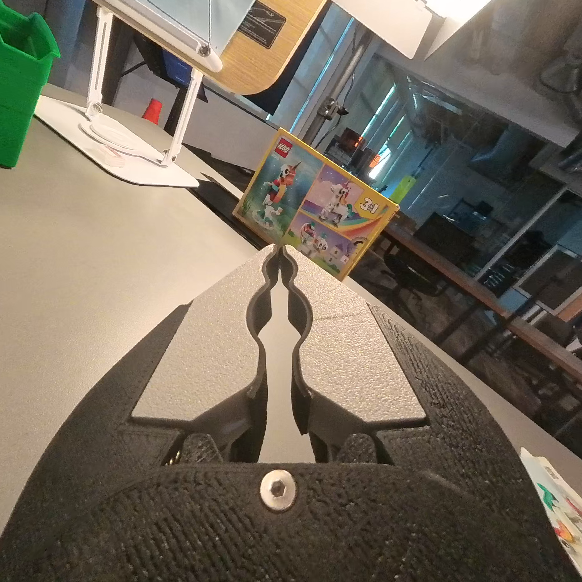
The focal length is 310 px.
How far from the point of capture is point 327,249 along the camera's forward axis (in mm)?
419

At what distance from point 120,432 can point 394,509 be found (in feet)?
0.171

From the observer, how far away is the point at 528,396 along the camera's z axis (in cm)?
332.5

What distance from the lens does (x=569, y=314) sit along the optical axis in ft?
13.196

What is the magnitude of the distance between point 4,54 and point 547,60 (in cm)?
513.1

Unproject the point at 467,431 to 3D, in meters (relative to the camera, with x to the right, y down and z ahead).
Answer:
(0.035, 0.028, 0.065)

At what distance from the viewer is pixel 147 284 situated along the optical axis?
23.5cm

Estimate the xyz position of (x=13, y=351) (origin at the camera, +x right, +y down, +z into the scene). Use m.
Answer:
(-0.132, 0.028, 0.145)

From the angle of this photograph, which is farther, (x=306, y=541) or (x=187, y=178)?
(x=187, y=178)

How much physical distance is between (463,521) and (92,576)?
0.053 m

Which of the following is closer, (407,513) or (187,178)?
(407,513)

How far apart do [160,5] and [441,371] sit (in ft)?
1.577

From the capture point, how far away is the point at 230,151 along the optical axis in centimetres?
406.8

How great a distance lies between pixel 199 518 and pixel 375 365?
0.159 ft

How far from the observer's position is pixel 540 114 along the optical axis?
380.9cm

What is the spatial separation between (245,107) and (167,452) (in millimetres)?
4388

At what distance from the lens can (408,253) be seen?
101.43 inches

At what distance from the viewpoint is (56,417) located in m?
0.134

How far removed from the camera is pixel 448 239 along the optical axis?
114.20 inches

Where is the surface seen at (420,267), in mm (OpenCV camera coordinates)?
(1052, -206, 2551)

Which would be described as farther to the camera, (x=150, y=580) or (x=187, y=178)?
(x=187, y=178)
